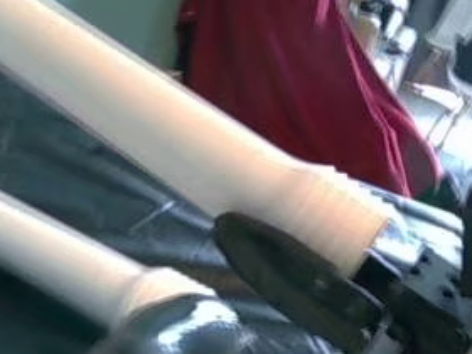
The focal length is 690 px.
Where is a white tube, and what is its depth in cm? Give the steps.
Pixel: (174, 135)
Endpoints: (52, 101), (94, 32)
Span in the image = sqrt((94 - 52)^2 + (101 - 32)^2) = 81 px
Real span ≈ 3.4 cm
Distance from the camera = focal length * real span / span in the image = 690 * 3.4 / 81 = 29.0 cm
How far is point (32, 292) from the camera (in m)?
0.371
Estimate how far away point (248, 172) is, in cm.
25.9
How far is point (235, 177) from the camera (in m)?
0.260
